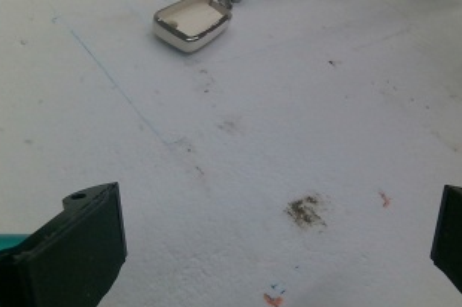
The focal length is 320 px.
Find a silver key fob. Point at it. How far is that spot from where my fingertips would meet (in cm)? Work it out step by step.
Where the fingertips would meet: pixel (273, 200), depth ≈ 11.4 cm
Silver key fob: pixel (190, 23), depth ≈ 25.3 cm
Ahead = object depth - fingertip depth = 25.3 - 11.4 = 13.9 cm
Right of the fingertips ≈ -5.4 cm
Down from the fingertips ≈ -13.0 cm
Distance = √(ahead² + right² + down²) = √(13.9² + (-5.4)² + (-13.0)²) = 19.8 cm
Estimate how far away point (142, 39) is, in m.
0.246
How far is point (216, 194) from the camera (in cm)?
18.0
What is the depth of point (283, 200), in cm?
18.7
